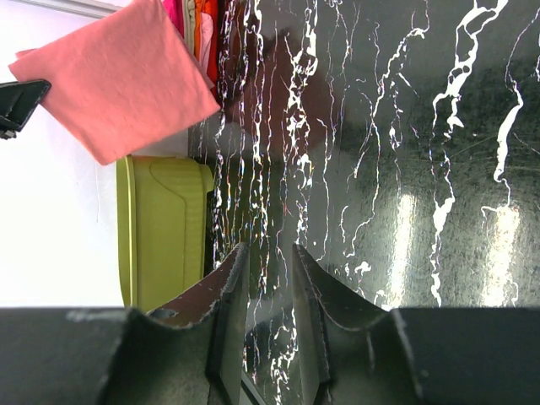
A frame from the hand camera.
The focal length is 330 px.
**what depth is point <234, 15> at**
23in.

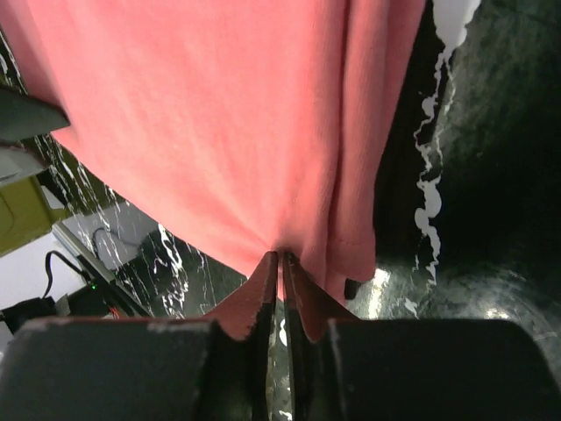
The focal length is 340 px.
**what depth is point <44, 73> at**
8in.

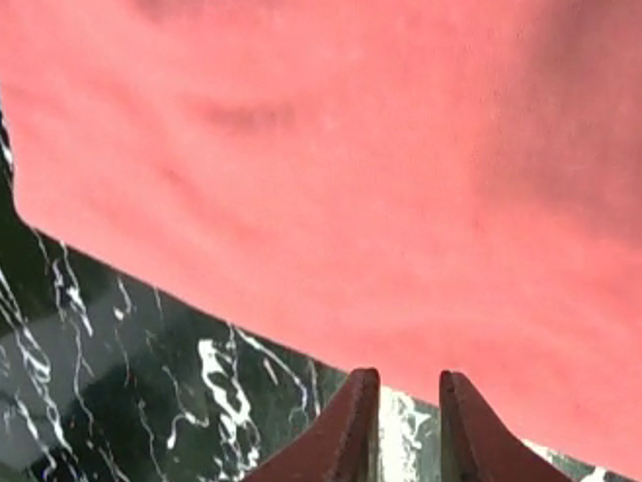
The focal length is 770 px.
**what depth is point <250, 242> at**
9in.

